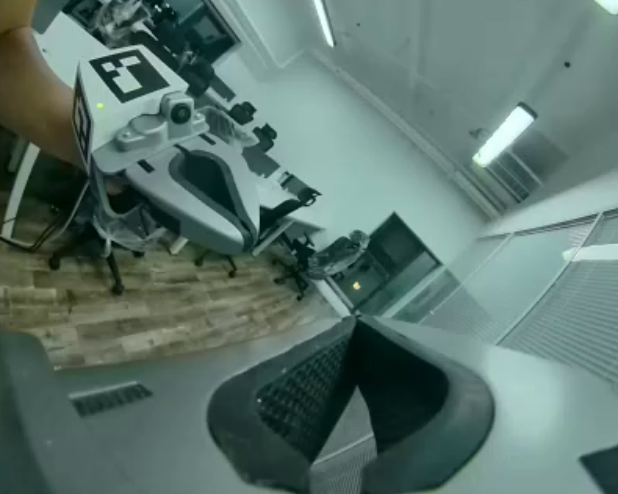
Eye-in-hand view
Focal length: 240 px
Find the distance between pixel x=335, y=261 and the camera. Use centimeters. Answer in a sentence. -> The camera is 322 centimetres from pixel x=335, y=261.
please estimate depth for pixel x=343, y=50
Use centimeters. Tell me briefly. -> Around 381 centimetres.
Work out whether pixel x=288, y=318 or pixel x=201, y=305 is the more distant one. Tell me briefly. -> Farther: pixel x=288, y=318
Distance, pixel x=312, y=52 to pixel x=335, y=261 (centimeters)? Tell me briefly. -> Approximately 450 centimetres.
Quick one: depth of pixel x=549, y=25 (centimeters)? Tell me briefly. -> About 80 centimetres from the camera.
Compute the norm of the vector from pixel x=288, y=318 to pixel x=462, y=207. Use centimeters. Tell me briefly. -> Estimated: 319 centimetres.
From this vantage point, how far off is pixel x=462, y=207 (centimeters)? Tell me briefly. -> 335 centimetres, roughly.
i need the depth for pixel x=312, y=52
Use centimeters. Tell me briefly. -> Somewhere near 409 centimetres.
